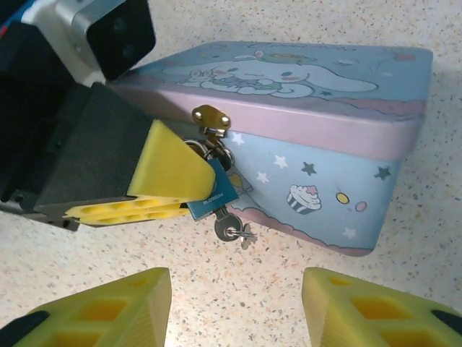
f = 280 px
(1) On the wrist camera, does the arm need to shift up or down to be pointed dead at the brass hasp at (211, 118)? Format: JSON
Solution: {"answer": "up"}
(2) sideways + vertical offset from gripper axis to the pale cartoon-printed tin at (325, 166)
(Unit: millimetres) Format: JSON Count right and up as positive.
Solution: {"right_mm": 39, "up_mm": 21}
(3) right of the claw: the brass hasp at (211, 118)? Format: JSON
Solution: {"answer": false}
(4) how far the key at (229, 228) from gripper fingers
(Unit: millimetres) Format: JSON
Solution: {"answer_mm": 47}
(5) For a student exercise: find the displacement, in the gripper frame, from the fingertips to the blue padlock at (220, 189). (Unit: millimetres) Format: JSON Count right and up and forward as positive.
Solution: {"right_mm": -7, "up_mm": 6, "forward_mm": 52}
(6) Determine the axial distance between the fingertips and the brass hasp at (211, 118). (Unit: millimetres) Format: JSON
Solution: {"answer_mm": 70}
